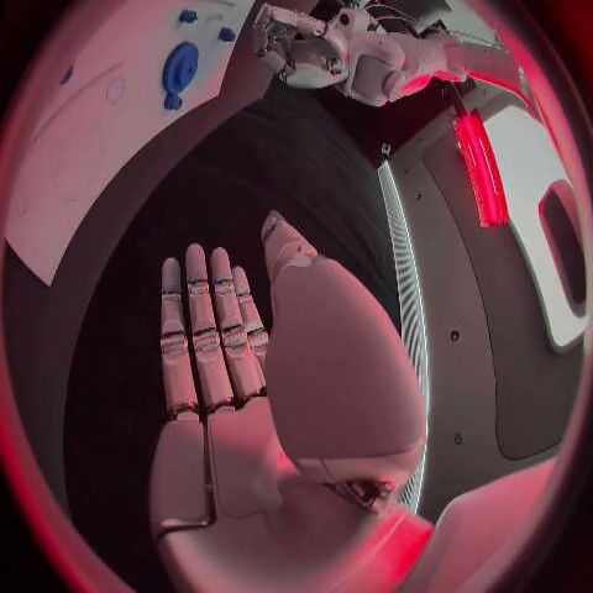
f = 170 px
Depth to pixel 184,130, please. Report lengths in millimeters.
212 mm
